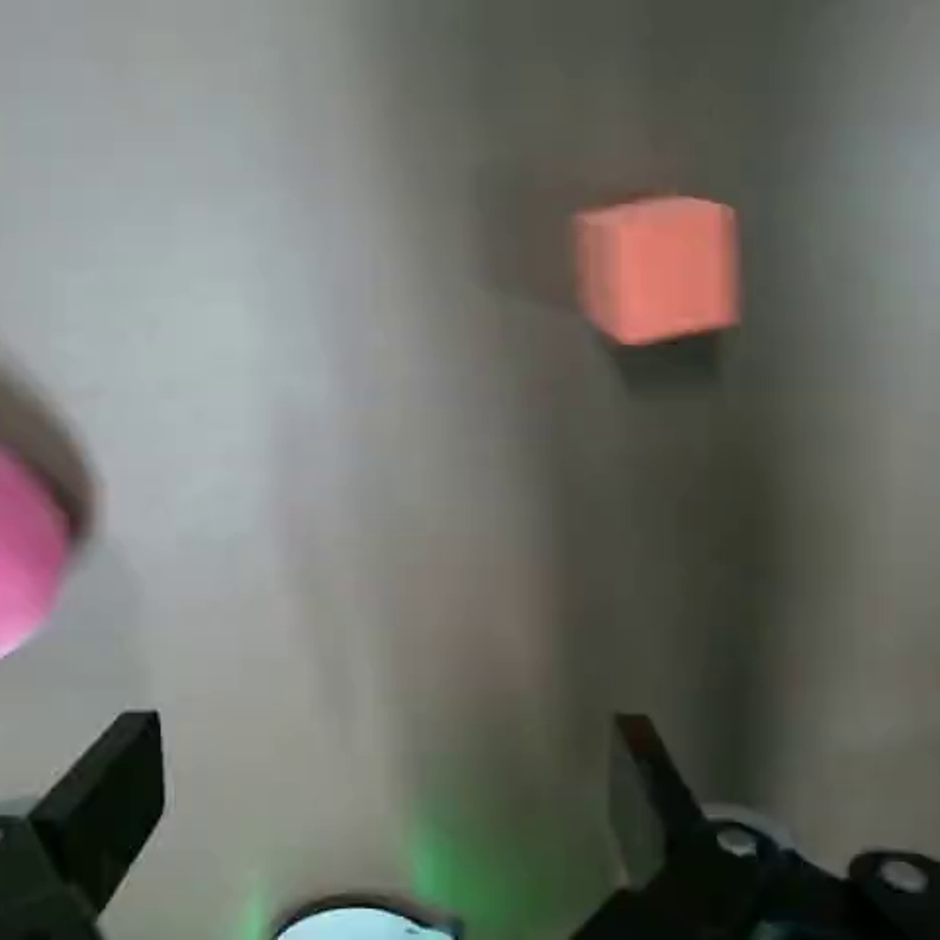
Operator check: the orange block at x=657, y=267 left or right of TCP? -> Right.
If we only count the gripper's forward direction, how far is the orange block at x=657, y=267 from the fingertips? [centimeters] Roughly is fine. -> Approx. 25 centimeters.
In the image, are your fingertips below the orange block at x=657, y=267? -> Yes.
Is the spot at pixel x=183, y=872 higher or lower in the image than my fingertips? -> Lower.
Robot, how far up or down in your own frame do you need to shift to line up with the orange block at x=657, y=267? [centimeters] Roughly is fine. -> Up 13 centimeters.
